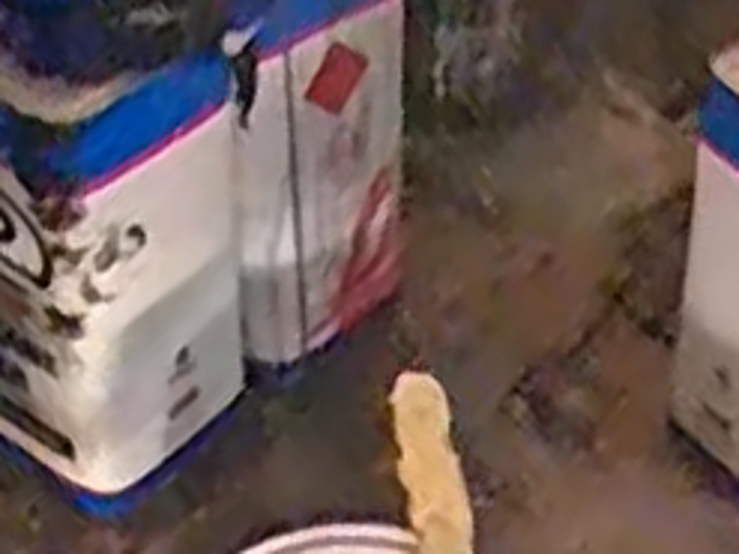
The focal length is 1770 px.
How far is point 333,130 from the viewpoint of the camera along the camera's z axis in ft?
2.786

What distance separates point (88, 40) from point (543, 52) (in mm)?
392

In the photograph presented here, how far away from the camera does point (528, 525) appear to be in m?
0.924

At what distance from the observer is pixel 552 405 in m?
0.981

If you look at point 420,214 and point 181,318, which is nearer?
point 181,318

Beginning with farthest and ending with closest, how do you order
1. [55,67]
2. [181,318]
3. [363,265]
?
[363,265] → [181,318] → [55,67]

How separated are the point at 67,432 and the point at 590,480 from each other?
0.286m

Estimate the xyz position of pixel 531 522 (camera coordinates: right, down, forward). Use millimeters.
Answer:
(84, 128, 925)

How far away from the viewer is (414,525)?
702 mm

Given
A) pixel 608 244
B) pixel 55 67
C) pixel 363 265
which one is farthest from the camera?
pixel 608 244

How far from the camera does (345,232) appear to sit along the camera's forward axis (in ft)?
2.934

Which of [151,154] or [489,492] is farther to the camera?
[489,492]

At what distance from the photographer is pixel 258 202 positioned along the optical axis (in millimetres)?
829

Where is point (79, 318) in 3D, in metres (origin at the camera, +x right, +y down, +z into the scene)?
(-0.125, 0.018, 0.782)

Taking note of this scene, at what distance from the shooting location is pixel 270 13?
0.765 metres

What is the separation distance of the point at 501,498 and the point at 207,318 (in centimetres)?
19.6

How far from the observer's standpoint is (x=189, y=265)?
80.2cm

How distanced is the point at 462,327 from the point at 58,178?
299mm

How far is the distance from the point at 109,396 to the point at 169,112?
5.95 inches

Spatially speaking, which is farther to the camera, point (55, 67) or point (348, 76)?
point (348, 76)

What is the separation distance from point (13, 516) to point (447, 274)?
26.9 centimetres

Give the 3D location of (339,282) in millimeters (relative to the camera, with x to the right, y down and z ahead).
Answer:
(-15, 3, 909)

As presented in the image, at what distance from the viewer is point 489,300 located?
0.985m
